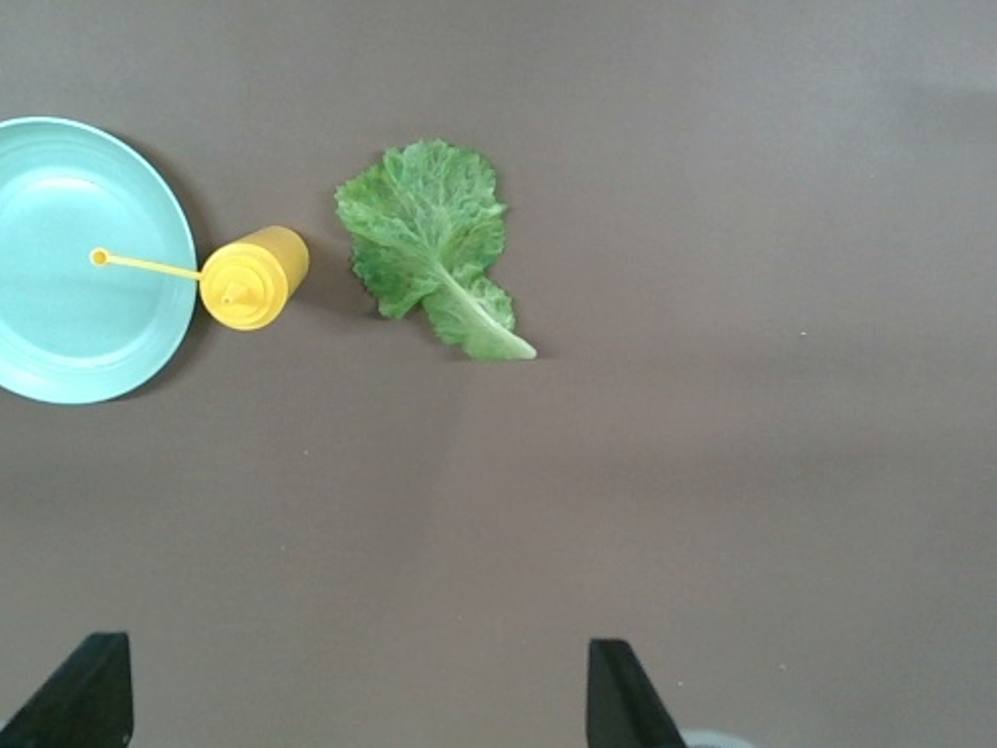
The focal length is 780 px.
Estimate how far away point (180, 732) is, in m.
0.66
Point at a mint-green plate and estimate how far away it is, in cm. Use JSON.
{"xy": [41, 257], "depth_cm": 55.8}
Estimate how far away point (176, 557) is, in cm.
62.0
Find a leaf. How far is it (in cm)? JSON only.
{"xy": [432, 246], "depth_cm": 53.7}
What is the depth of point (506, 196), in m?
0.55
